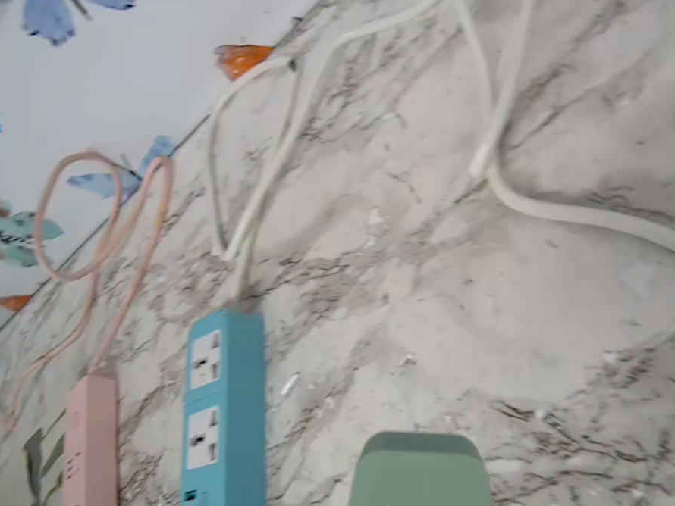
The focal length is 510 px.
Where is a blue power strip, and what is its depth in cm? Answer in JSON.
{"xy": [224, 416], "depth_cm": 32.4}
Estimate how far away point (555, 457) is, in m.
0.224
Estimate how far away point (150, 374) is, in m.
0.451
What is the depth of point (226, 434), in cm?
32.0
